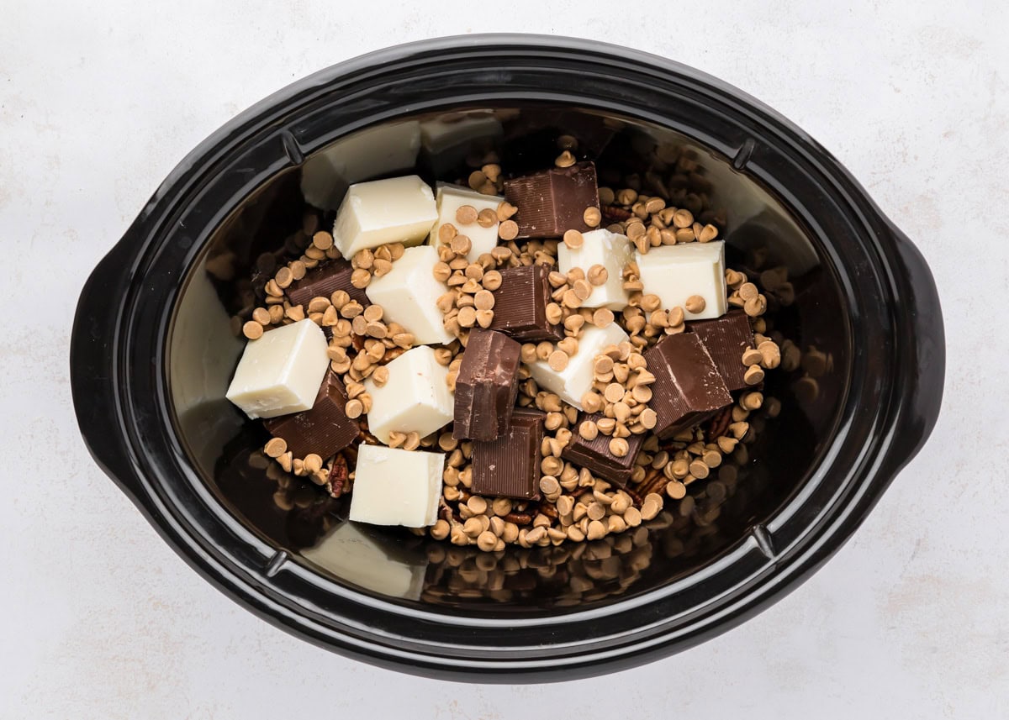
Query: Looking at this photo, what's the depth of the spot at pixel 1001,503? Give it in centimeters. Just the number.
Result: 62.4
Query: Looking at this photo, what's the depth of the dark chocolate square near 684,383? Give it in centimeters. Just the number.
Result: 53.5
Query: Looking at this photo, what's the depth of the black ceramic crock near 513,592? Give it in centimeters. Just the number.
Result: 52.9
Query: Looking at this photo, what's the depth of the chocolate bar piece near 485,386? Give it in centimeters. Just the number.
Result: 53.1
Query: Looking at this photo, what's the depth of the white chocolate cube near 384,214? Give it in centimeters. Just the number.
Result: 55.0
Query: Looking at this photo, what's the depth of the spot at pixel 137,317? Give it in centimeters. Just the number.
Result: 50.4
